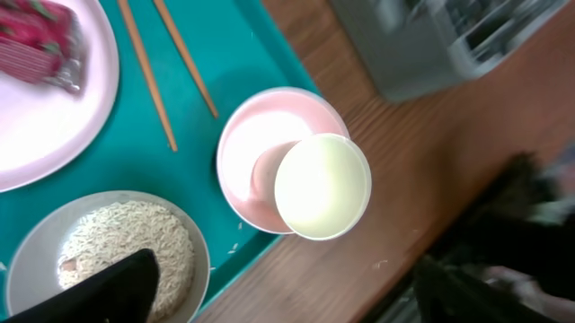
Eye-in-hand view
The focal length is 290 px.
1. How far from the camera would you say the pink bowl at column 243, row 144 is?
Roughly 239 mm.
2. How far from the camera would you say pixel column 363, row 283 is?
Roughly 332 mm.
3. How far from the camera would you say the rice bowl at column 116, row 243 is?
Roughly 226 mm.
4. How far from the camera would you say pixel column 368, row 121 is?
Roughly 328 mm.
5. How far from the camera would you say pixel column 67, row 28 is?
Roughly 181 mm.
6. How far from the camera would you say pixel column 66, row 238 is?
Roughly 213 mm.
